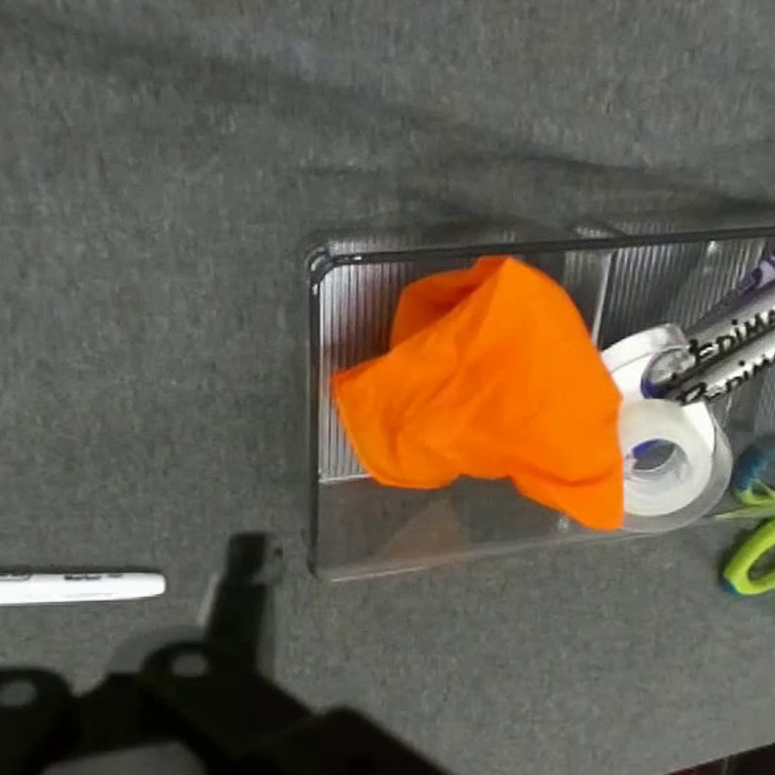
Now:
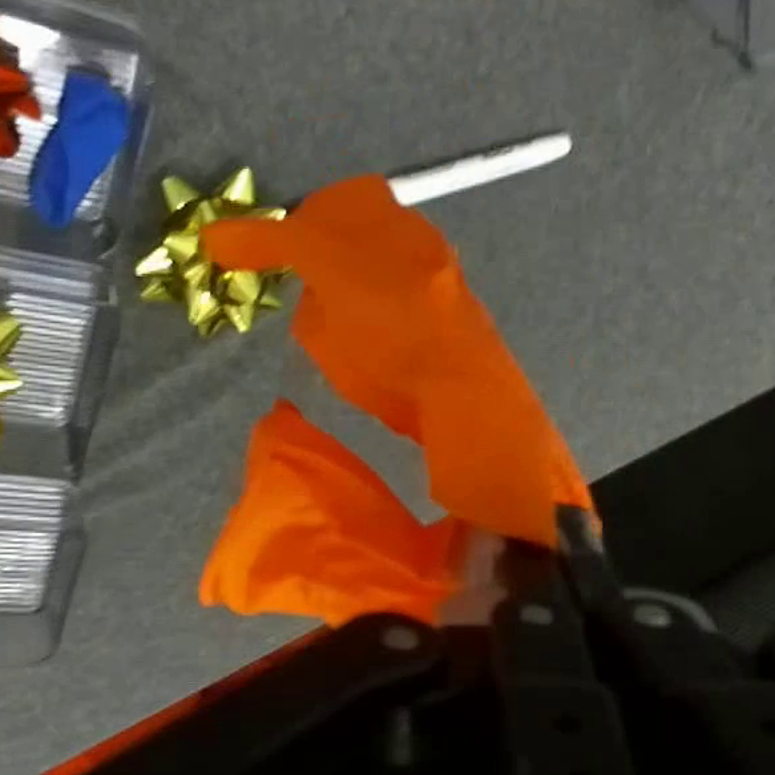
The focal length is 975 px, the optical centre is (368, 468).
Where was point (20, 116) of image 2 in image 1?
out of view
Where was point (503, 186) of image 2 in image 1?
[86, 609]
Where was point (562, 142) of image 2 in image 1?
[156, 583]
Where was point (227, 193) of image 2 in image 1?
out of view
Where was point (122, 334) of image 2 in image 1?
out of view
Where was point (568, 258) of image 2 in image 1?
hidden
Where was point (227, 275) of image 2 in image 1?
out of view
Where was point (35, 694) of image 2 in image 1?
out of view
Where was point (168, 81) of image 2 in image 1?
out of view
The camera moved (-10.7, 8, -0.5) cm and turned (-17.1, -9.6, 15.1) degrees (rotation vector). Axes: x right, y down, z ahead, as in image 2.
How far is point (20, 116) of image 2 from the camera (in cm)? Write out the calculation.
In image 1: out of view, so can't triangulate
Estimated depth ≈ 34.2 cm
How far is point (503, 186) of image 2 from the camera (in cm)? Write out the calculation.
In image 1: (86, 609)
Lens distortion: small
With the camera's turn undone = (86, 609) rotated by (17.1, 9.6, -15.1) degrees = (264, 364)
Parallax in x = 264 - 503 = -239 px
Pixels from centre = 264 - 368 = -104 px
Depth = (focal length × move right - pixels from centre × move ahead) / parallax = (975 × (-10.7) - (-104) × (-0.5)) / (-239) = (-10432.5 - 52) / (-239) = -10484.5 / (-239) = 43.9 cm
